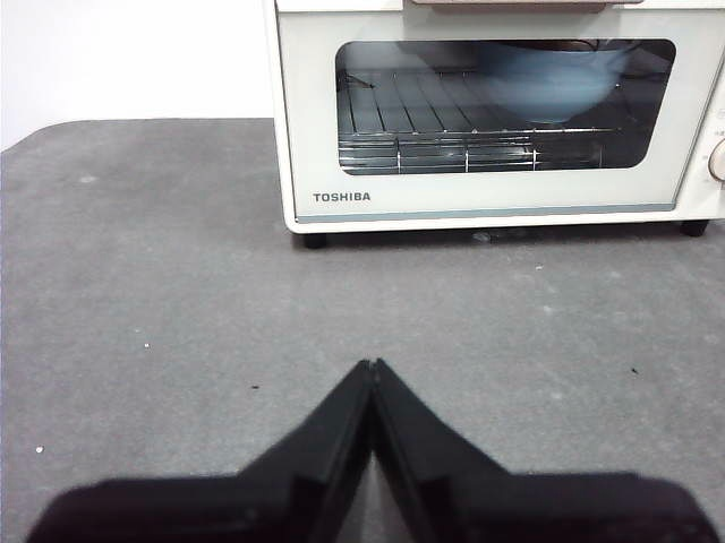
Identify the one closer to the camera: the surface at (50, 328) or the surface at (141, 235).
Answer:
surface at (50, 328)
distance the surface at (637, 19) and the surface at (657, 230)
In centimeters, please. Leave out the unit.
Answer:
18.8
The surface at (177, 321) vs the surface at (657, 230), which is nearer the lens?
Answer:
surface at (177, 321)
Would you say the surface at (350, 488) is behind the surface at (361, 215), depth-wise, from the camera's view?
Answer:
No
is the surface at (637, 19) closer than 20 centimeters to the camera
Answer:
No
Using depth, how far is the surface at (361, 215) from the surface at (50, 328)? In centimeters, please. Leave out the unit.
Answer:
21.9
